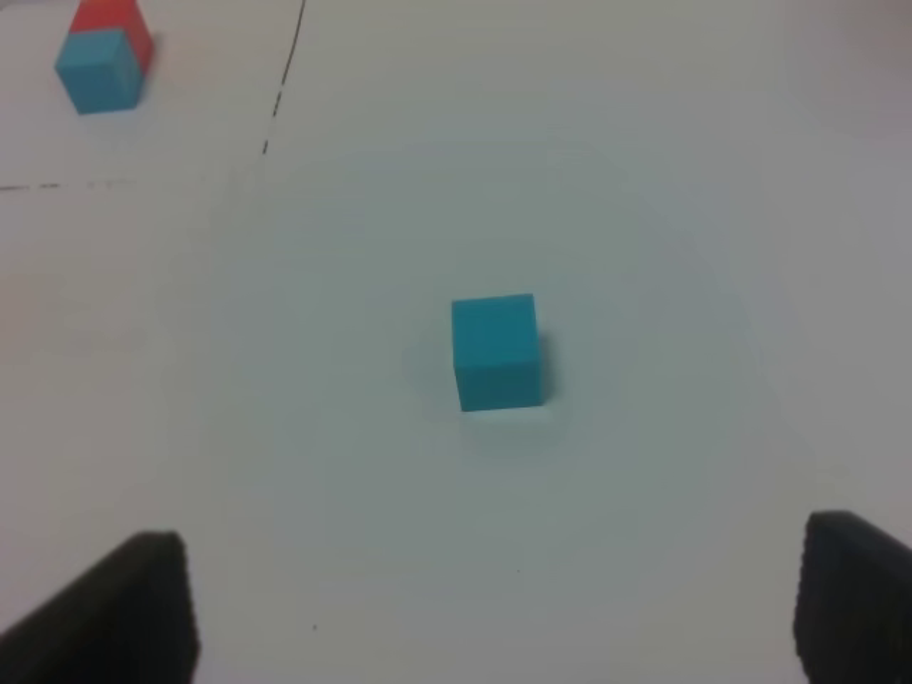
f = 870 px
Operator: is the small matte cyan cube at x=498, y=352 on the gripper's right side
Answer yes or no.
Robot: Yes.
